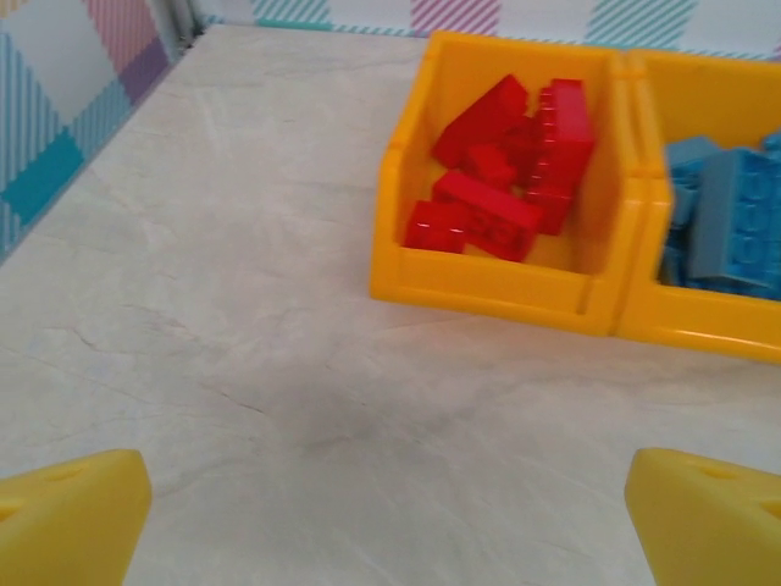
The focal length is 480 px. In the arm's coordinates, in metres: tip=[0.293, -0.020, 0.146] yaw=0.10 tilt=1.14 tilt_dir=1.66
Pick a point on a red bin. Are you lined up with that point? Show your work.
Red bin: pixel (488, 287)
Going straight down, the gripper lands at: (382, 583)
Error right in the image: about 0.051 m
Error up in the image: about 0.119 m
Image right, in the arm's axes = (cos(yaw), sin(yaw)) = (cos(0.10), sin(0.10)) = (0.995, 0.100)
Image up, in the arm's axes = (-sin(yaw), cos(yaw)) = (-0.100, 0.995)
Move = error right * image right + error up * image up = 0.051 * (0.995, 0.100) + 0.119 * (-0.100, 0.995) = (0.039, 0.124) m
Target = tip + move = (0.293, -0.020) + (0.039, 0.124) = (0.332, 0.104) m
Distance to move = sqrt(0.039^2 + 0.124^2) = 0.130 m
Lined up (within 0.02 m)? 0.130 >= 0.02, so no
